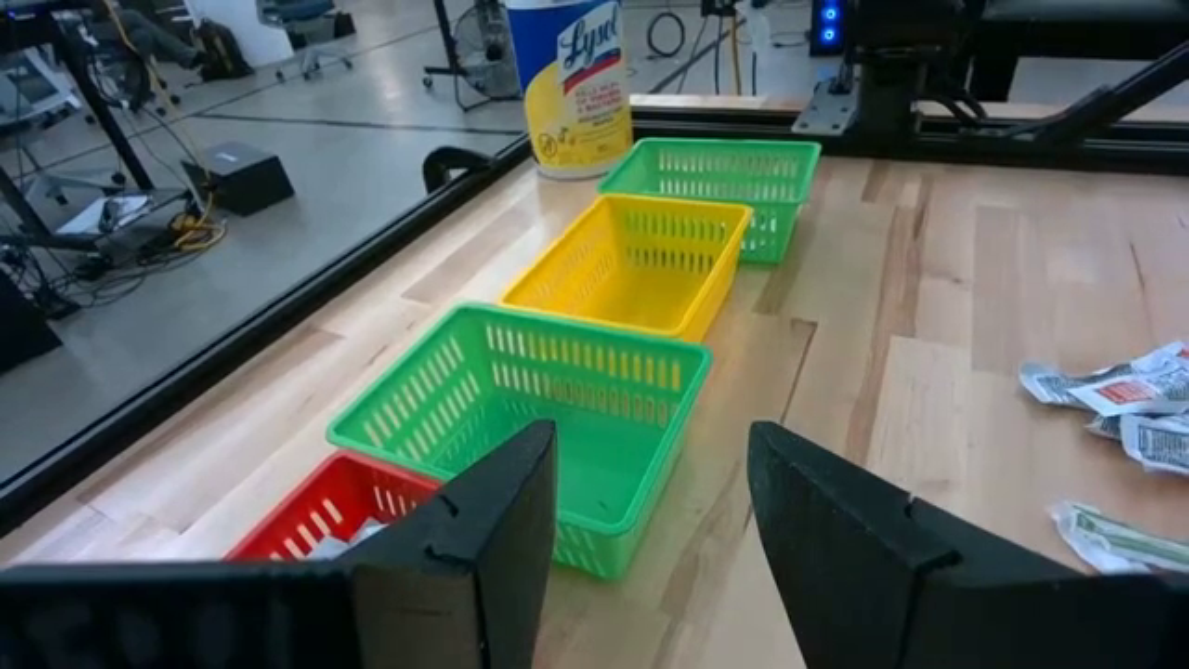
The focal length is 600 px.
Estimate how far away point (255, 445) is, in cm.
35.7
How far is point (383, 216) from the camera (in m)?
2.686
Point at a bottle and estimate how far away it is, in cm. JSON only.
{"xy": [567, 30], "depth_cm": 52.9}
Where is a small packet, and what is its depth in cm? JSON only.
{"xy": [1154, 435], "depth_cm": 27.0}
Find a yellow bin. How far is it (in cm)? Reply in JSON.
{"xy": [634, 272], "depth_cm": 45.2}
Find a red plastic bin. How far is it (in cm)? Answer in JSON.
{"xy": [357, 489], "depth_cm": 26.3}
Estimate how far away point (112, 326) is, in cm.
220.6
